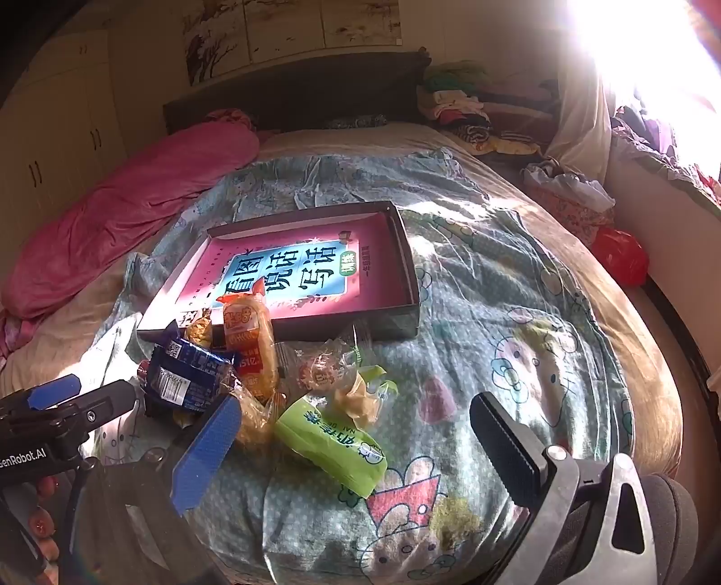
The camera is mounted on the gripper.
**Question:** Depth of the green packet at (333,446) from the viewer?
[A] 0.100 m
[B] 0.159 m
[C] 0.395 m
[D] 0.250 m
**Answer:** [B] 0.159 m

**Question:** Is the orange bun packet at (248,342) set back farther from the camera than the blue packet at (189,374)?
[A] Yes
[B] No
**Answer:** [A] Yes

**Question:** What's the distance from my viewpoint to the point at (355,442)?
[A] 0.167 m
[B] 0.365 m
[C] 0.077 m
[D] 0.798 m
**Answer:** [A] 0.167 m

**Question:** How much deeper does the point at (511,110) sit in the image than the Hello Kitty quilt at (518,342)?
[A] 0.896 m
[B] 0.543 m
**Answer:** [A] 0.896 m

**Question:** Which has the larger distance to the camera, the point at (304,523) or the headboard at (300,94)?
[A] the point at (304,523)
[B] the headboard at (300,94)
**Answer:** [B] the headboard at (300,94)

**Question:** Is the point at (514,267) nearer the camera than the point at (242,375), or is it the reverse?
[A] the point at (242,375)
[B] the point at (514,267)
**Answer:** [A] the point at (242,375)

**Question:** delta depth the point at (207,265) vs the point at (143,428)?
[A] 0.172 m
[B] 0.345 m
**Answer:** [A] 0.172 m

